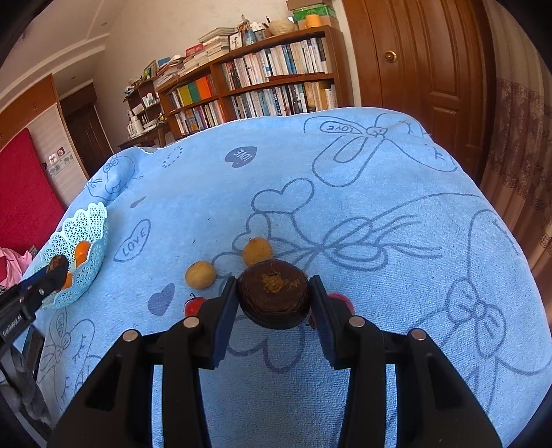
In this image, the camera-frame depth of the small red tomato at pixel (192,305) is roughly 5.6 in.
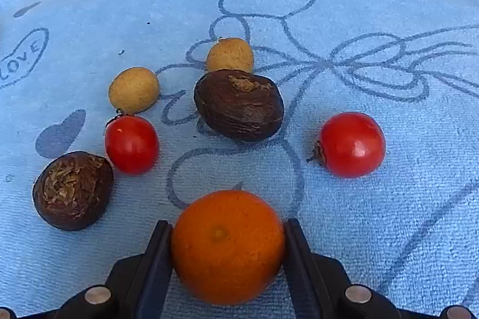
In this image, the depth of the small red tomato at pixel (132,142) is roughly 5.8 in.
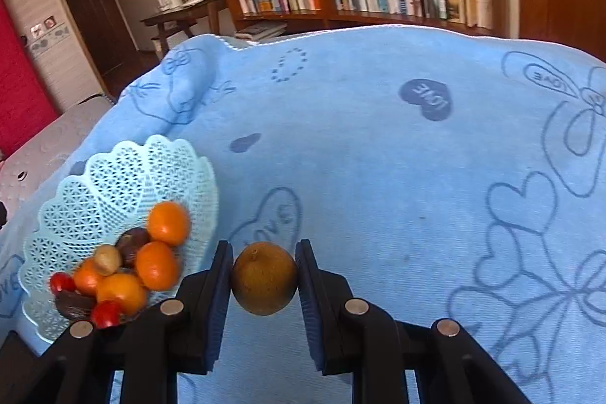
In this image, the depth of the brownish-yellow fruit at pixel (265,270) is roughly 4.3 in.
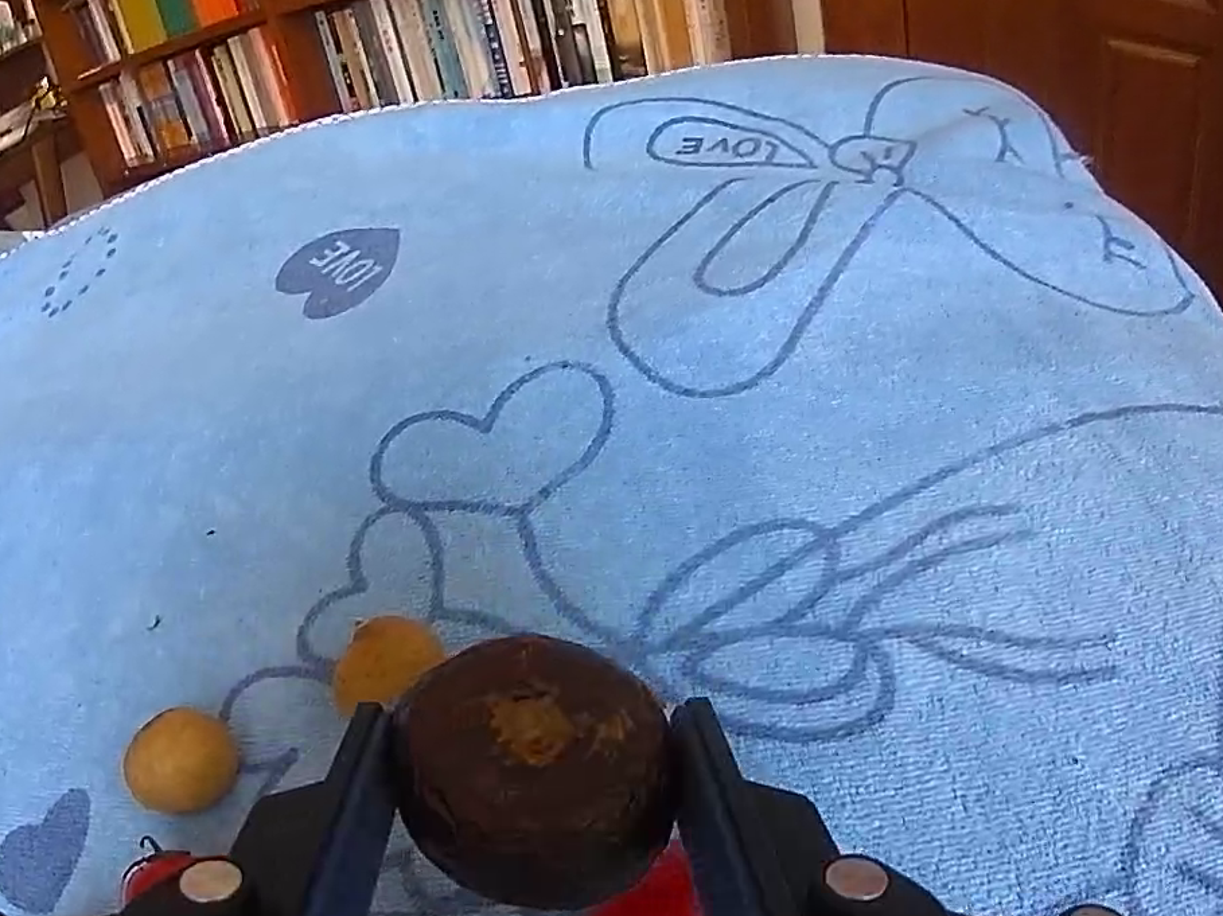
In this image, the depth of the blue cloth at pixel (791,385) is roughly 9.5 in.
